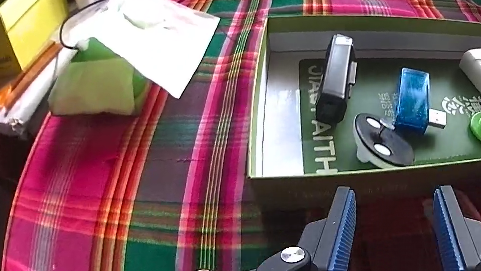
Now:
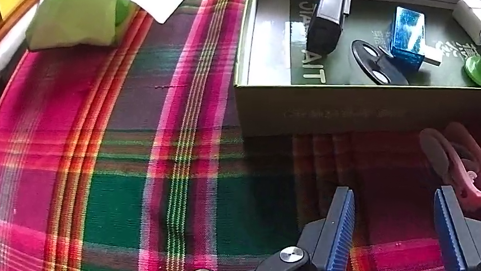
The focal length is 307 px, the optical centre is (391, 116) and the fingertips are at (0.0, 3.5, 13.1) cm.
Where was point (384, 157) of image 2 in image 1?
[390, 226]
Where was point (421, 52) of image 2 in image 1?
[425, 117]
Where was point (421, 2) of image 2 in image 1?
[428, 55]
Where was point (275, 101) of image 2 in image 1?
[287, 187]
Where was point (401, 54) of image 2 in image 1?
[406, 121]
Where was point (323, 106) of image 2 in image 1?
[331, 189]
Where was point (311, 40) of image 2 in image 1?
[319, 112]
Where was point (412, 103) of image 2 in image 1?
[413, 179]
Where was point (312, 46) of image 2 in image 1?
[321, 117]
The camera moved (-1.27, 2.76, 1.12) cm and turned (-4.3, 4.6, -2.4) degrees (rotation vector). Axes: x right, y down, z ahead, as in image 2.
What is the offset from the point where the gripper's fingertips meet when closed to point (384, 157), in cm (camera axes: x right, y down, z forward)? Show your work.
In image 1: (390, 226)
Lens distortion: too large to triangulate
Depth: about 15.8 cm
Right of the camera = (x - centre x) * depth / focal length = (384 - 391) * 15.8 / 307 = -0.4 cm
Down from the camera = (y - centre y) * depth / focal length = (157 - 116) * 15.8 / 307 = 2.1 cm
From the fingertips = (right, down, depth) - fingertips = (-0.4, 2.1, 15.8) - (0.0, 3.5, 13.1) = (-0.4, -1.4, 2.7) cm
Between the fingers? no
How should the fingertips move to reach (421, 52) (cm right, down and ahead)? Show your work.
In image 1: (425, 117)
Lens distortion: small
Without the rotation = (425, 117) rotated by (4.3, -4.6, 2.4) degrees = (401, 95)
Disparity in y = 95 - 52 = 43 px
Pixels from centre = 95 - 116 = -21 px
Depth = (focal length * move down - pixels from centre * move ahead) / disparity = (307 * 2.76 - (-21) * 1.12) / 43 = (847.32 - (-23.52)) / 43 = 870.84 / 43 = 20.3 cm
Right of the camera = (x - centre x) * depth / focal length = (421 - 391) * 20.3 / 307 = 2.0 cm
Down from the camera = (y - centre y) * depth / focal length = (52 - 116) * 20.3 / 307 = -4.2 cm
From the fingertips = (right, down, depth) - fingertips = (2.0, -4.2, 20.3) - (0.0, 3.5, 13.1) = (2.0, -7.7, 7.2) cm
Between the fingers? no
